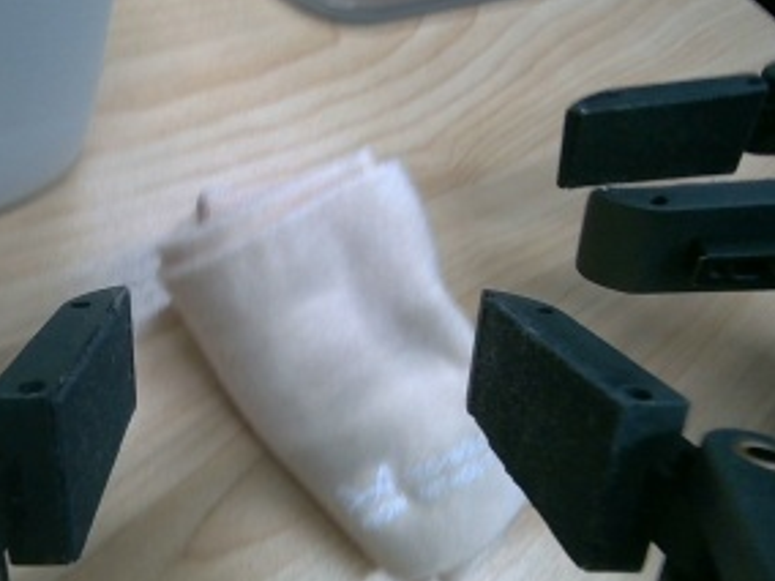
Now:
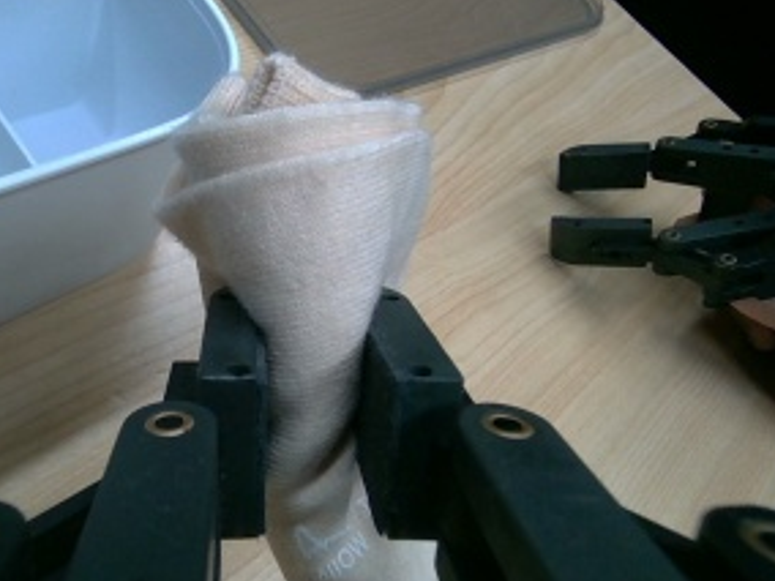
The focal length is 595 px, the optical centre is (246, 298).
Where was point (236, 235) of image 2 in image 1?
moved
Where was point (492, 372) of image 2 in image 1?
hidden
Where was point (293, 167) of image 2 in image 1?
moved
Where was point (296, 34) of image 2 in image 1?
out of view
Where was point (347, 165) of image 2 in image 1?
moved
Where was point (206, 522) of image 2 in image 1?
on the gripper
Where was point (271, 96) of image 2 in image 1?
moved
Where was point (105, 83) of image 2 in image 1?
out of view
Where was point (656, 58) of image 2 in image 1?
[732, 3]
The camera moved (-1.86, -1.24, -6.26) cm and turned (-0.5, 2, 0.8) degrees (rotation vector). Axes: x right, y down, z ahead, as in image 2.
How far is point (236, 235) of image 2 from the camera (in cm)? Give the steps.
In image 1: it moved, so can't triangulate
Estimated depth ≈ 8.2 cm
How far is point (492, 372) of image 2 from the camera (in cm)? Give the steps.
In image 1: hidden, so can't triangulate
Estimated depth ≈ 23.9 cm
